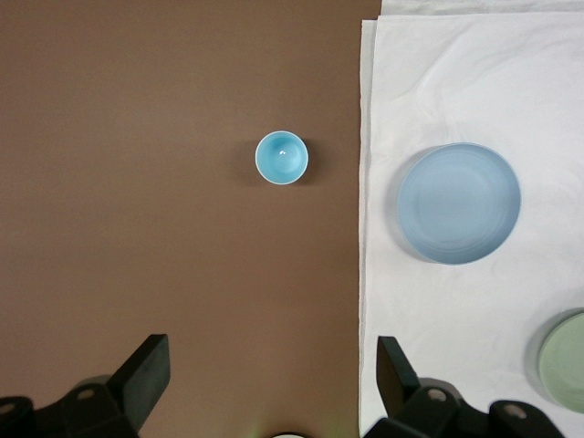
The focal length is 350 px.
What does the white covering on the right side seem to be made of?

Fabric

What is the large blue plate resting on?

A white cloth

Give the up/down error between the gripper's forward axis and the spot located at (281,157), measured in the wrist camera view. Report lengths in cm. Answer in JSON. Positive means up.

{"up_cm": 13.2}

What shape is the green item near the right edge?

Round

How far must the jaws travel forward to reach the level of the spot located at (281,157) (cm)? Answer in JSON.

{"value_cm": 42.9}

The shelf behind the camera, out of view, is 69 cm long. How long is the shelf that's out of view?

69 cm

